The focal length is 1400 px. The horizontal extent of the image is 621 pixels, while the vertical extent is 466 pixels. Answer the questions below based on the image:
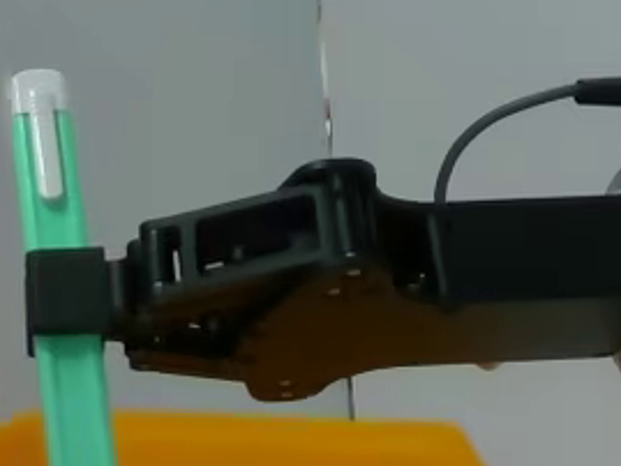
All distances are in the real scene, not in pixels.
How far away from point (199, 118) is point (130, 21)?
0.072 metres

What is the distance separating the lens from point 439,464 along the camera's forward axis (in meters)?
0.474

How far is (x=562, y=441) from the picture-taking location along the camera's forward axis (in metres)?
0.813

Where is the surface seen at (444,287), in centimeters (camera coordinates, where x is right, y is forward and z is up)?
(2.8, 30.1, -1.1)

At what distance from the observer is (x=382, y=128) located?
854mm

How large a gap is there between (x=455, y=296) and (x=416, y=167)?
0.548m

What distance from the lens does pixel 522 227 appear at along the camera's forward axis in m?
0.308

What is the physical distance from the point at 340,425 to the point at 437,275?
0.204 metres

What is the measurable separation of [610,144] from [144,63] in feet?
0.857

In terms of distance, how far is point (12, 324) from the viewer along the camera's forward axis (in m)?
0.626

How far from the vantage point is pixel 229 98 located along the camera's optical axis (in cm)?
78.9

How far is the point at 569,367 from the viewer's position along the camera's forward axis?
809 mm

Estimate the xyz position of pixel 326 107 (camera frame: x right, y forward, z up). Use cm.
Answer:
(1.0, 87.3, 7.8)

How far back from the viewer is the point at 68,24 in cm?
67.5

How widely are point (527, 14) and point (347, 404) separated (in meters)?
0.255

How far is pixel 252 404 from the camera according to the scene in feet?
2.560

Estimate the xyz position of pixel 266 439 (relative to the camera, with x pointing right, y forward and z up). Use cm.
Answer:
(-1.6, 50.7, -7.4)
